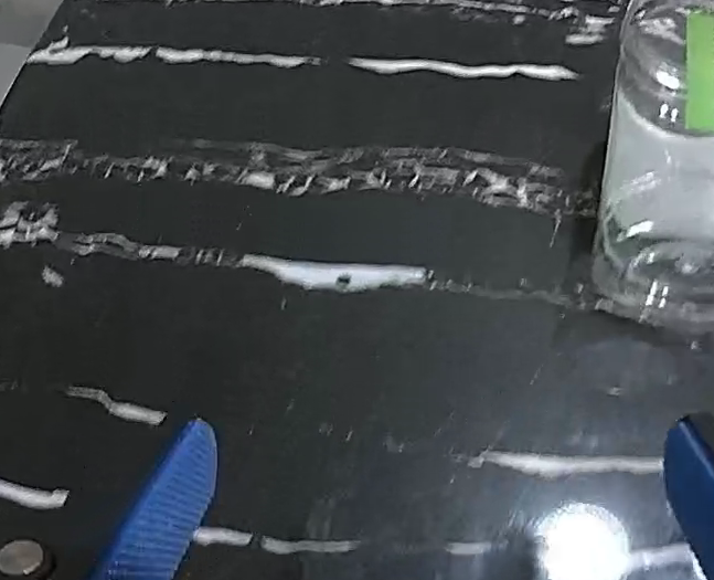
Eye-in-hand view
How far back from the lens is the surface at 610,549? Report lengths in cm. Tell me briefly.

Approximately 17 cm.

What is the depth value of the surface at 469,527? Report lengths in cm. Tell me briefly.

The surface at 469,527 sits about 18 cm away.

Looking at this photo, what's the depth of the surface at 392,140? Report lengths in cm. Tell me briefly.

Approximately 24 cm.

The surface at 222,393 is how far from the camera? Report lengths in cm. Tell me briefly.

Roughly 20 cm.

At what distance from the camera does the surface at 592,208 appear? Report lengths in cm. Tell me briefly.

Around 23 cm.

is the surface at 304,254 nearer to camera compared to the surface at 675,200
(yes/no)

no

